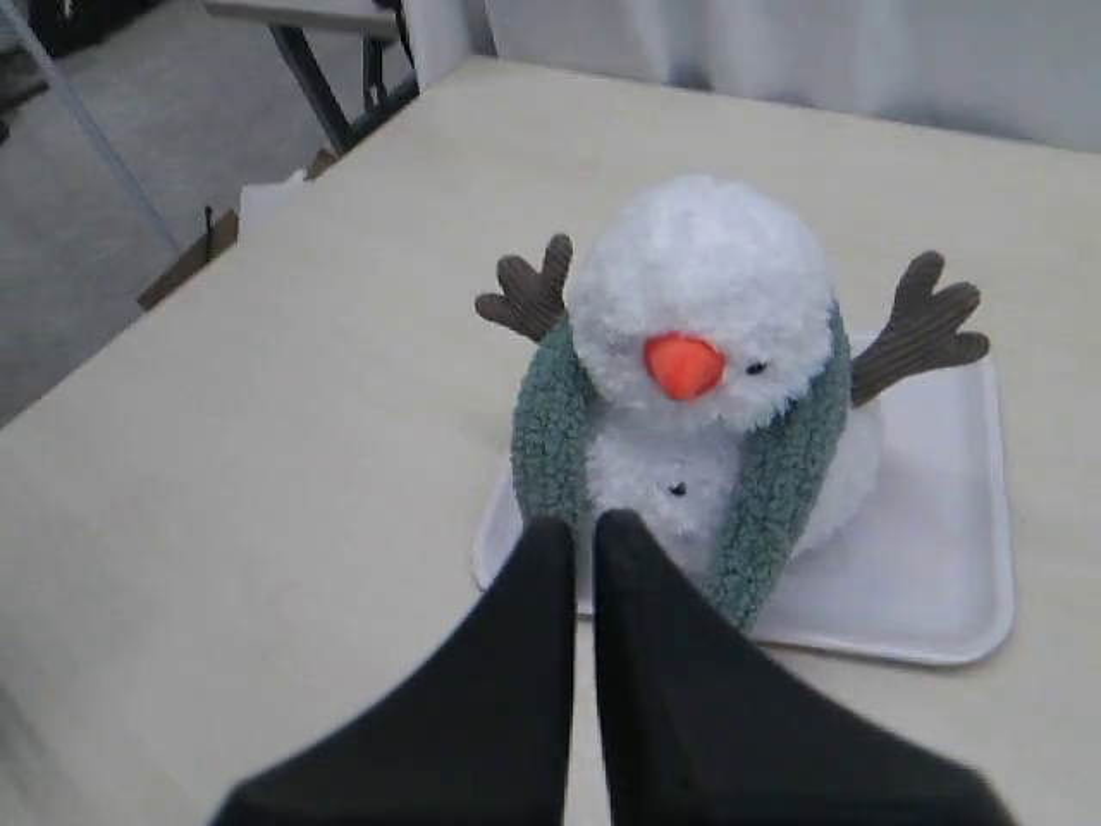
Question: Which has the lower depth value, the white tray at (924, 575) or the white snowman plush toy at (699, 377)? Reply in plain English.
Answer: The white snowman plush toy is the nearer one.

